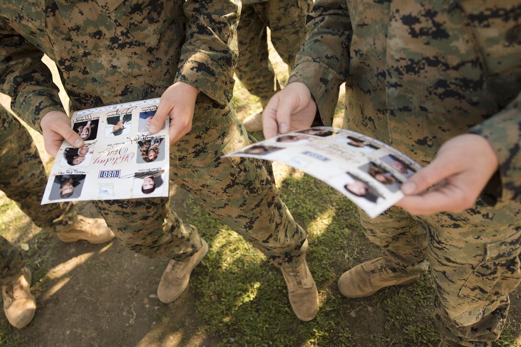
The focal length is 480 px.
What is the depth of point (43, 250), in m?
1.789
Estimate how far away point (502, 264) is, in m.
0.844
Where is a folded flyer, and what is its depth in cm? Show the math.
Position in the image: (342, 164)
Edge pixels: (229, 153), (404, 181)
Span in pixels = sqrt((404 - 229)^2 + (181 - 153)^2) = 177 px
Actual span ≈ 26.0 cm
Depth = focal length * actual span / span in pixels = 480 * 26.0 / 177 = 70.5 cm
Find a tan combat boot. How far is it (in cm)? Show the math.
Position in the image: (369, 279)
Edge pixels: (338, 283), (418, 275)
Span in pixels = sqrt((418 - 338)^2 + (283 - 275)^2) = 80 px
Actual span ≈ 23.1 cm
Depth = focal length * actual span / span in pixels = 480 * 23.1 / 80 = 138.6 cm
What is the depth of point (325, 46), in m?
0.858
